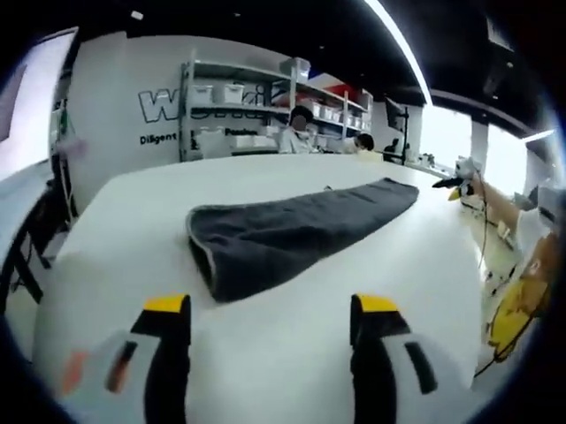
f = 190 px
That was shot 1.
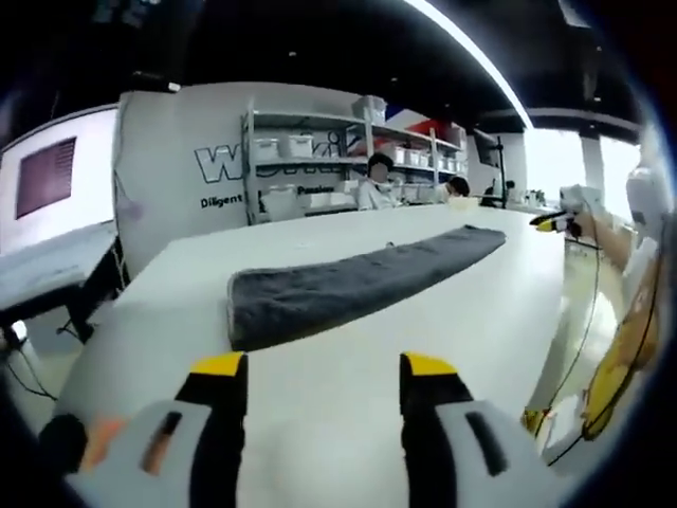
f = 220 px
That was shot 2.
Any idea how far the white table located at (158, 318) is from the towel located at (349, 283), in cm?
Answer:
Best guess: 32 cm.
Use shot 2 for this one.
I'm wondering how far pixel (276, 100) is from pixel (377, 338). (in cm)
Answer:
It's about 338 cm.
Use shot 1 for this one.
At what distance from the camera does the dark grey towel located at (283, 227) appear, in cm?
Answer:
Around 25 cm.
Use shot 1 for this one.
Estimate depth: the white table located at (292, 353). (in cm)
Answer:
That's 12 cm.
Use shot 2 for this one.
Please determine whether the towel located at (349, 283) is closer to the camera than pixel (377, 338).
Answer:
Nope.
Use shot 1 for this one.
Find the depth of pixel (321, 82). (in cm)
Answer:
387 cm.
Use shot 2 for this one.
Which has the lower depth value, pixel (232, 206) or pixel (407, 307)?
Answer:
That's pixel (407, 307).
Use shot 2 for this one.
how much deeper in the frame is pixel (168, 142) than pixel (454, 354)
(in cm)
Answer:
My estimate is 168 cm.
